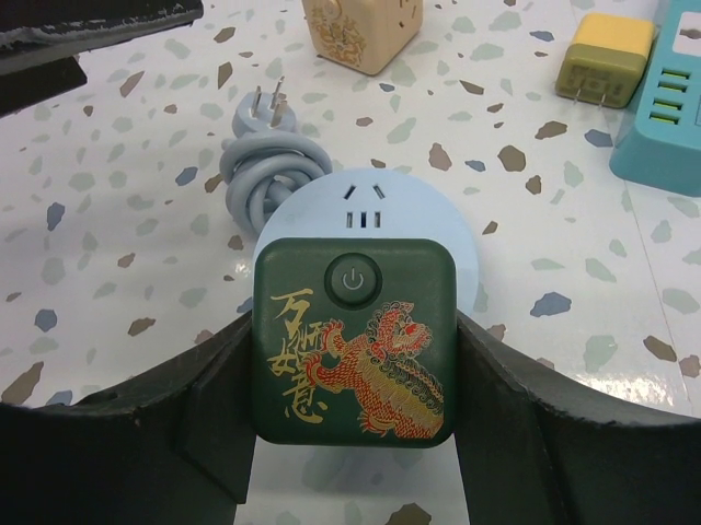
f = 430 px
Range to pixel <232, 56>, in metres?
~0.316 metres

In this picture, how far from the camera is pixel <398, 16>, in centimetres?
~26.4 centimetres

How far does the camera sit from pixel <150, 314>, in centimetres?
~23.1 centimetres

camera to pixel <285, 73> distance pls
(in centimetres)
~29.9 centimetres

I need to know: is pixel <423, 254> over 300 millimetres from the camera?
nope

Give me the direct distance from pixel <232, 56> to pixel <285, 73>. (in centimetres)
~5.0 centimetres

